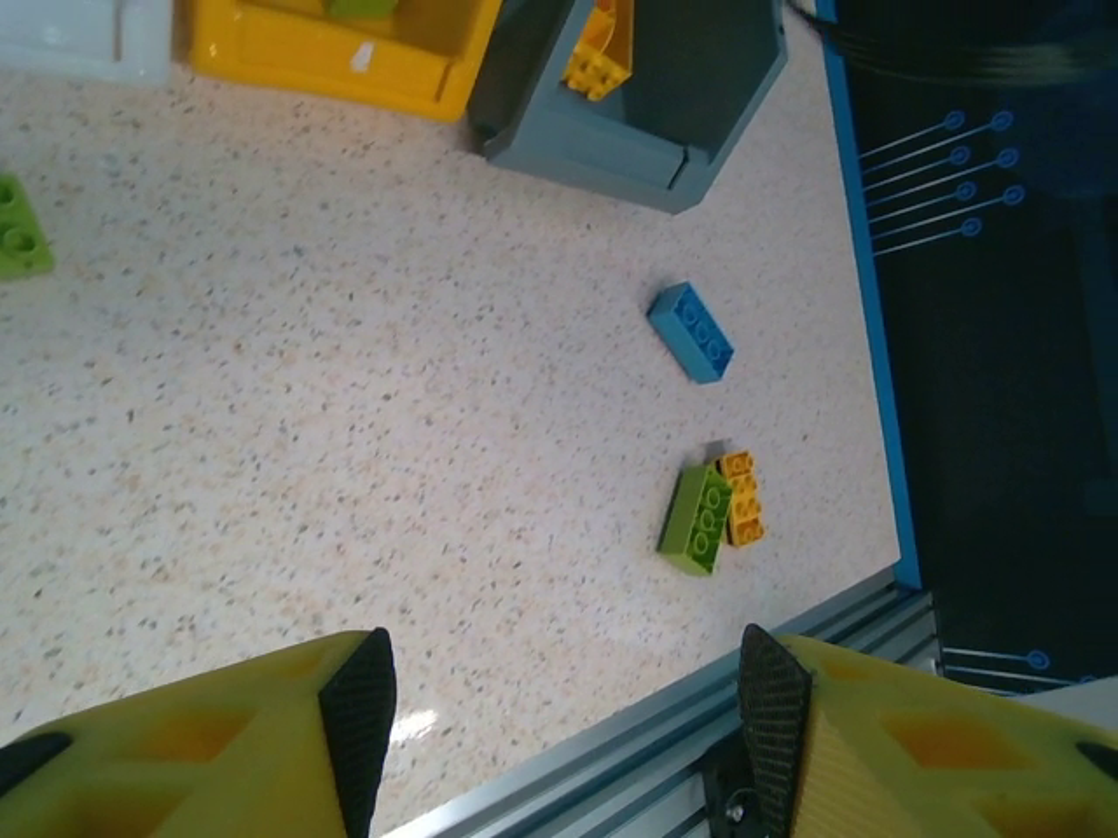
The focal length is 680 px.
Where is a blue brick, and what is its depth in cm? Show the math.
Position in the image: (692, 332)
Opposite edges: (662, 292), (720, 379)
Apparent size = √((720 − 662)² + (379 − 292)²) = 105 px
Actual size ≈ 7.0 cm
Depth = focal length × actual size / apparent size = 680 × 7.0 / 105 = 45.3 cm
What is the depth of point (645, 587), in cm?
41.7
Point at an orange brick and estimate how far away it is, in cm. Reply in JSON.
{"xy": [598, 53], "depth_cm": 39.1}
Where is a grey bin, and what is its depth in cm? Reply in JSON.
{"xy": [647, 105], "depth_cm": 44.6}
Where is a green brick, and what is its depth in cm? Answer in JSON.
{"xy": [699, 517], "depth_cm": 42.9}
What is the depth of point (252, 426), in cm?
27.3
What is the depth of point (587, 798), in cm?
36.8
